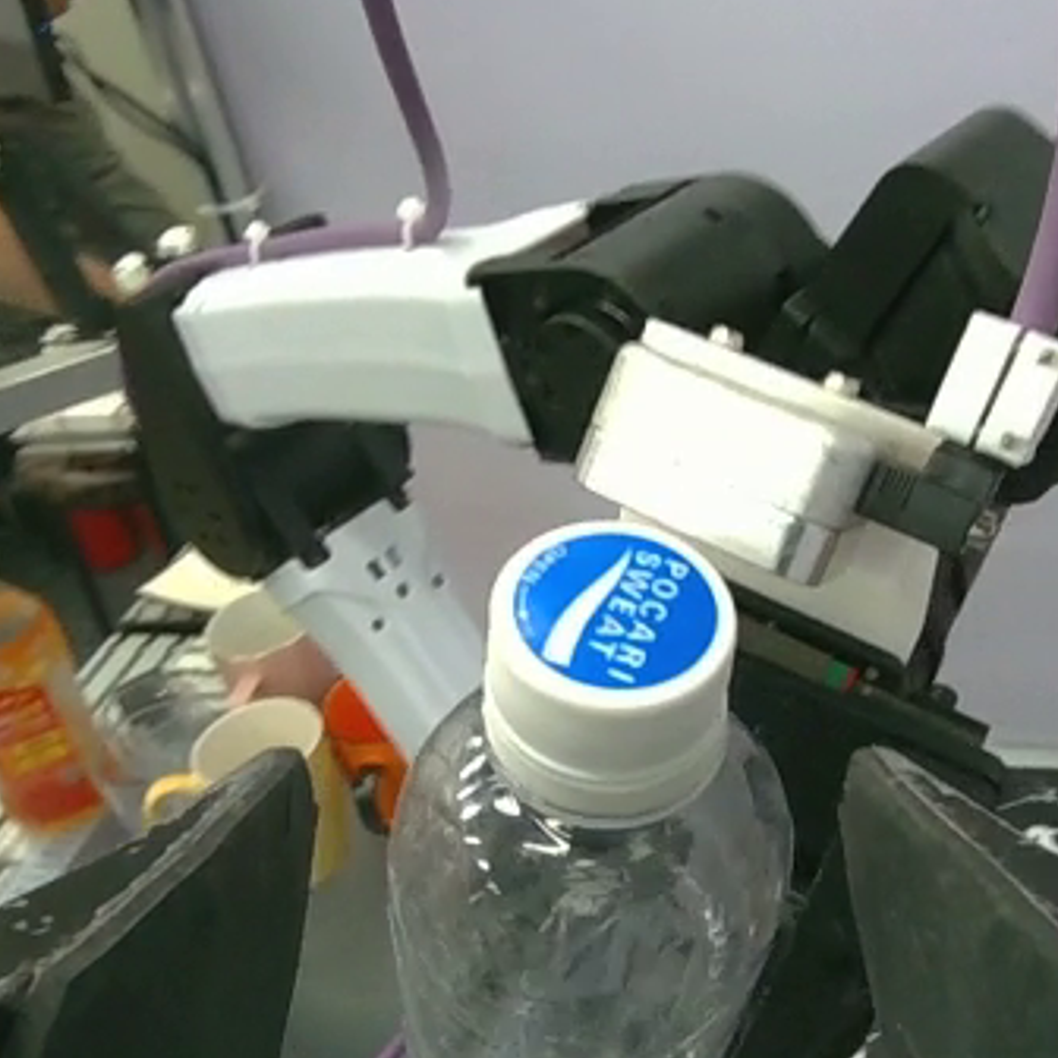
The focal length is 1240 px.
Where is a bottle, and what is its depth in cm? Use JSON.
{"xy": [593, 836], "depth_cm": 15.3}
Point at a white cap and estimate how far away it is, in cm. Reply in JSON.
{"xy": [609, 621], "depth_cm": 14.3}
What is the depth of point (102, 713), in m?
0.920
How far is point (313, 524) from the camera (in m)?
0.493
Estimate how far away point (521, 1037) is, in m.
0.171
